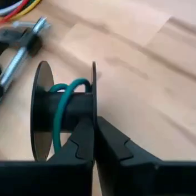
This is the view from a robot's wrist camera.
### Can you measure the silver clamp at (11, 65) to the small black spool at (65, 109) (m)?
0.115m or so.

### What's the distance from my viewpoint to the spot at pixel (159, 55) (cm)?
That's 17.2cm.

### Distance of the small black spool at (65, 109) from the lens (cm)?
Roughly 10.6cm from the viewpoint.

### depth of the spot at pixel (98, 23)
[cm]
About 20.0cm from the camera.

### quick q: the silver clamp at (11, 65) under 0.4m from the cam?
Yep

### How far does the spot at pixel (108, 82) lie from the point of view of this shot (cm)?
Depth: 17.2cm.

